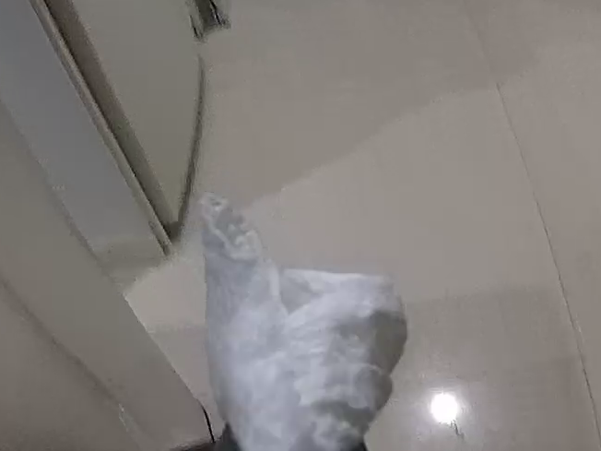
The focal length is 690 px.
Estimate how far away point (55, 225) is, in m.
0.612
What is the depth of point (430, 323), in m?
1.058
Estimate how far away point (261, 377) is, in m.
0.118
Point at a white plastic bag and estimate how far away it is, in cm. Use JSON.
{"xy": [304, 349], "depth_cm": 11.9}
